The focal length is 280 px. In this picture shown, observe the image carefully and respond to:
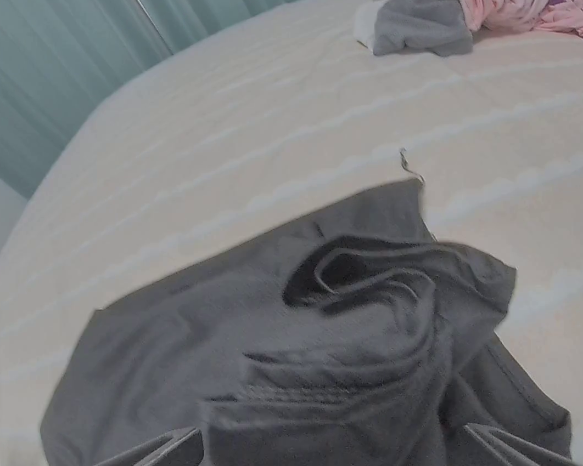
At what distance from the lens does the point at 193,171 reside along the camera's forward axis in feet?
1.037

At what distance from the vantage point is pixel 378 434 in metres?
0.085

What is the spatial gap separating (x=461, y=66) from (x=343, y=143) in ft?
0.612

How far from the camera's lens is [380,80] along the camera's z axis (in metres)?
0.301

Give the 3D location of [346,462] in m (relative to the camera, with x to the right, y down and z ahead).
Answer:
(0.019, 0.085, 0.082)

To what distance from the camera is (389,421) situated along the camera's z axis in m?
0.087

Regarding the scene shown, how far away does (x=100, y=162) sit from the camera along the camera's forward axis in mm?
519

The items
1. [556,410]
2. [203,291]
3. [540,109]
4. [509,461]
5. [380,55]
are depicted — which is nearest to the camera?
[509,461]

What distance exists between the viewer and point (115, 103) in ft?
3.083

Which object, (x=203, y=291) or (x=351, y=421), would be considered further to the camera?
(x=203, y=291)

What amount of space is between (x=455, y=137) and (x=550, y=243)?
4.51 inches

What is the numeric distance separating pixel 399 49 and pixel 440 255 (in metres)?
0.343

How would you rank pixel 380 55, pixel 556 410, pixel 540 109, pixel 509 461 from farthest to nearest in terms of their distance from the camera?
pixel 380 55 → pixel 540 109 → pixel 556 410 → pixel 509 461

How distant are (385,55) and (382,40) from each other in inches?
0.77

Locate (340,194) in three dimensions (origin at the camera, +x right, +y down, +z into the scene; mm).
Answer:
(36, -29, 210)

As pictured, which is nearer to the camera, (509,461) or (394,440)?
(509,461)

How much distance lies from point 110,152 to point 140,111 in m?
0.155

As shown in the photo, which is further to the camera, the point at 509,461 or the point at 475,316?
the point at 475,316

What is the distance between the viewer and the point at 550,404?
8.1 cm

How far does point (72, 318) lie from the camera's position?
0.256m

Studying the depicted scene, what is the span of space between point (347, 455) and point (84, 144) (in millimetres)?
982

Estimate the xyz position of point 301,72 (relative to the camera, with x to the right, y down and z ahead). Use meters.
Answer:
(0.010, -0.227, 0.387)

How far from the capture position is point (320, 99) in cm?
31.4
